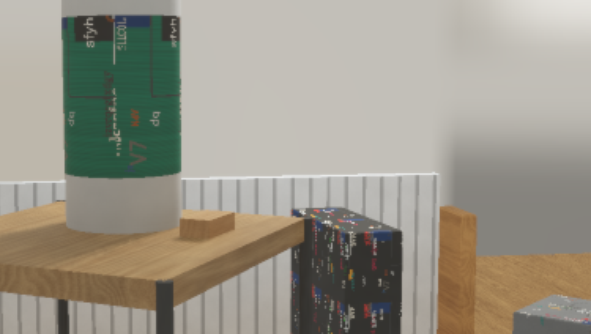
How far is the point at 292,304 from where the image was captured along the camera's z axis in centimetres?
109.9

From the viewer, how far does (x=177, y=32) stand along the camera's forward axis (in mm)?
707

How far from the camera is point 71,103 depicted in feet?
2.268

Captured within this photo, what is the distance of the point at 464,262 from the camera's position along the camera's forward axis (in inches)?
84.66
